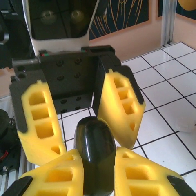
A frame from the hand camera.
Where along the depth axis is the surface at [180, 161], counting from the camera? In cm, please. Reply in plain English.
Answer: 38.0 centimetres.
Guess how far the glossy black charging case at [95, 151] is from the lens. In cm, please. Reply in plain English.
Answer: I'd estimate 7.9 centimetres.
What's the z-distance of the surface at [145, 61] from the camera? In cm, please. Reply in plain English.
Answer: Roughly 69.7 centimetres from the viewpoint.
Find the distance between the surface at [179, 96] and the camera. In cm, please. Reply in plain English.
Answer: About 52.0 centimetres.
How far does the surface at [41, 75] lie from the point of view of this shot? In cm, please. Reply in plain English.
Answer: Roughly 12.0 centimetres.
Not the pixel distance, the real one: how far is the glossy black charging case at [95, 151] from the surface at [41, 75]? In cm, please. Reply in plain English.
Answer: Just about 7.2 centimetres.
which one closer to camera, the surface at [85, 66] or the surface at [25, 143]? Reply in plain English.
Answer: The surface at [25, 143], it seems.
